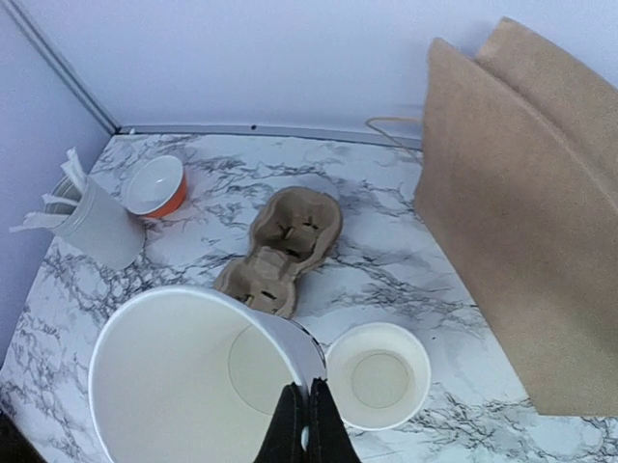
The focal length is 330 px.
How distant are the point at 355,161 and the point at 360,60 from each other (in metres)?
0.15

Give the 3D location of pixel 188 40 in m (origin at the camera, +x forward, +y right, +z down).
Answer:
(0.463, -0.183, -0.307)

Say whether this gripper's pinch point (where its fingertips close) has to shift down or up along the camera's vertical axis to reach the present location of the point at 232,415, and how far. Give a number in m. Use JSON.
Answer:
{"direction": "down", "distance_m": 0.041}

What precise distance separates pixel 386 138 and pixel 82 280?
601 mm

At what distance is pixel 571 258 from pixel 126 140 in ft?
2.72

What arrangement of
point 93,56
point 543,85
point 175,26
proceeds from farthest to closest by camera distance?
point 93,56 > point 175,26 > point 543,85

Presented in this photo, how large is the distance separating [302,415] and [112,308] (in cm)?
52.3

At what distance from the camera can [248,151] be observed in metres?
0.57

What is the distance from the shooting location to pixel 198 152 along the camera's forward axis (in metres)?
0.60

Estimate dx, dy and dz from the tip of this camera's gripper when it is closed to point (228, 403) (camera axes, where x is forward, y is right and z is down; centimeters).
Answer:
(5.5, -3.8, 3.6)

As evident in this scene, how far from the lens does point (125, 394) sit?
0.11 metres

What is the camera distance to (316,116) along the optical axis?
0.54 meters

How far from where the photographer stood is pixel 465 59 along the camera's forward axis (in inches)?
7.89

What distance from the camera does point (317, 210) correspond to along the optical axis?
1.391 ft

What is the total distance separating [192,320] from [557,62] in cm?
30.2

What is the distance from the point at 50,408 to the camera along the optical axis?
41.9 cm

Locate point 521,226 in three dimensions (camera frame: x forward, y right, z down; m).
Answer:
(0.213, 0.165, -0.002)

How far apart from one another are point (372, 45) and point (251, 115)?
0.28m

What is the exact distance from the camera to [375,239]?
0.43 meters

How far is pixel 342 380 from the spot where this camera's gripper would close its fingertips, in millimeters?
177

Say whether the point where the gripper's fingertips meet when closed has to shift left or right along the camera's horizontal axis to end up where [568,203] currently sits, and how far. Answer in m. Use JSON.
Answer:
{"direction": "right", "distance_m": 0.159}

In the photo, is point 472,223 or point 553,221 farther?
point 472,223

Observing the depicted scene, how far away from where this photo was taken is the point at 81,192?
406 mm

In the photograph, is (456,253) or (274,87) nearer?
(456,253)

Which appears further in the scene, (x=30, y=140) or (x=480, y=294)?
(x=30, y=140)

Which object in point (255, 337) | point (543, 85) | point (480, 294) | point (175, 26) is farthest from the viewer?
point (175, 26)

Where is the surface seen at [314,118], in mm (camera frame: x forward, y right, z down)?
(550, 22, -188)
